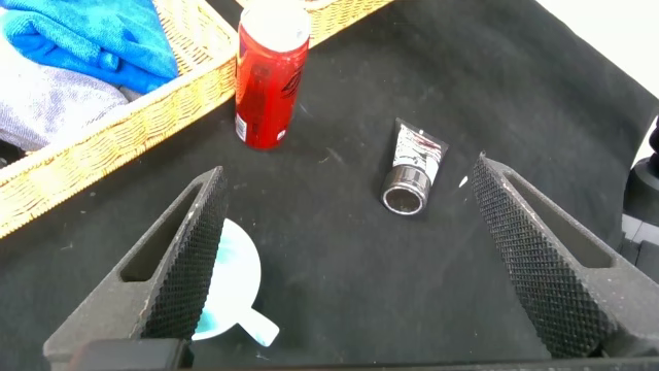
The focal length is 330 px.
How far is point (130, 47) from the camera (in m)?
0.29
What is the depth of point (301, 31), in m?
0.26
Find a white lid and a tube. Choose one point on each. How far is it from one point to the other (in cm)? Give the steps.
White lid: pixel (275, 21), depth ≈ 25.2 cm
Tube: pixel (422, 148), depth ≈ 38.9 cm
Gap in the image plane ≈ 17.4 cm
Depth gap = 38.9 - 25.2 = 13.7 cm
Distance = √(gap in the image plane² + depth gap²) = √(17.4² + 13.7²) = 22.1 cm
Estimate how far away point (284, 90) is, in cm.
28.9
